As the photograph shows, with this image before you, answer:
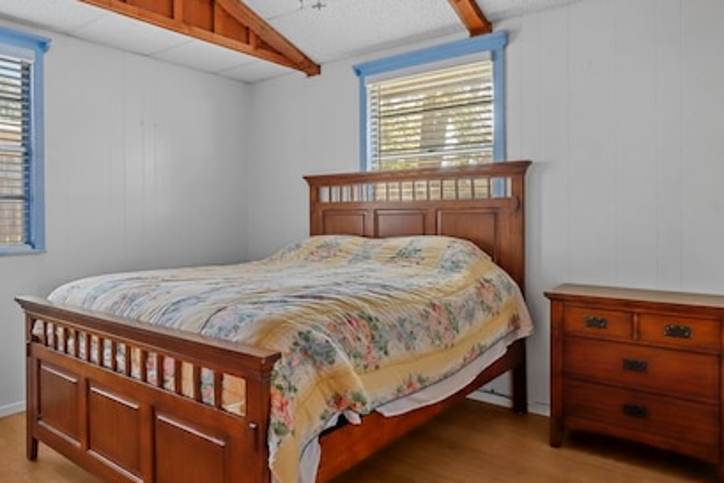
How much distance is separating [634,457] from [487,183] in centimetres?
174

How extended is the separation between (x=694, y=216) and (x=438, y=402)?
1734 millimetres

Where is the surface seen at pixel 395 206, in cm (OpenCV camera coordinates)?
(23, -27, 409)

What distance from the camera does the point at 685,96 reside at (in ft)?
10.4

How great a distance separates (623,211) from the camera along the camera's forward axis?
3.37m

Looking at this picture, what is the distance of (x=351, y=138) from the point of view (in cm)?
439

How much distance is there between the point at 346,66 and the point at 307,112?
1.70 ft

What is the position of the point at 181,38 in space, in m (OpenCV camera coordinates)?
(-1.27, -1.43, 3.68)

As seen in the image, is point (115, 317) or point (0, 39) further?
point (0, 39)

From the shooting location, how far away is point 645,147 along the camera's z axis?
329 centimetres

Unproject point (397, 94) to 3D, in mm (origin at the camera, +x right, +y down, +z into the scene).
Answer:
(257, -1124, 4202)

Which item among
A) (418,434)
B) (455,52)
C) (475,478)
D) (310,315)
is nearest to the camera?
(310,315)

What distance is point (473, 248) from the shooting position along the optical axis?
357cm

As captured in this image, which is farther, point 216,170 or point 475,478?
point 216,170

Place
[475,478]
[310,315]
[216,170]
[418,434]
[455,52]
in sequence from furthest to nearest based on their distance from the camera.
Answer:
[216,170]
[455,52]
[418,434]
[475,478]
[310,315]

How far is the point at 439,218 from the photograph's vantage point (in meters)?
3.93

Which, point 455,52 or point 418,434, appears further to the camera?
point 455,52

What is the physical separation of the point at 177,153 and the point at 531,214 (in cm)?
274

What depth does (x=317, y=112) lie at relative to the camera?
4.58 meters

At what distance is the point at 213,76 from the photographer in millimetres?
4660

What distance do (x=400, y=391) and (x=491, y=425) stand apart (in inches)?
52.3

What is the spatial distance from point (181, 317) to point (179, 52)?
8.81 ft

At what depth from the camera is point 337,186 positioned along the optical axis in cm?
442
